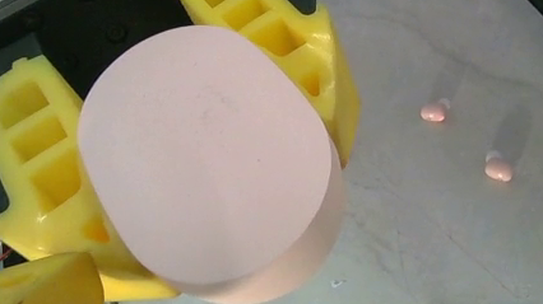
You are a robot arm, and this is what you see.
the tabletop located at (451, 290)/the closed pink charging case closer to camera = The closed pink charging case
the closed pink charging case grasp width = 0.040 m
